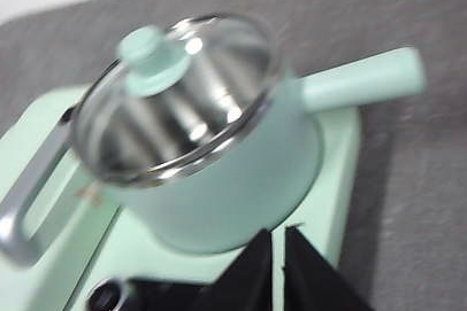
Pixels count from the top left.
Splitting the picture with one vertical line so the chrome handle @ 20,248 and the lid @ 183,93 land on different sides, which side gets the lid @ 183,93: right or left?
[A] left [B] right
B

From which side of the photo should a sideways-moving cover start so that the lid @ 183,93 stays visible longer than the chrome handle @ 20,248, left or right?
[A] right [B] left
B

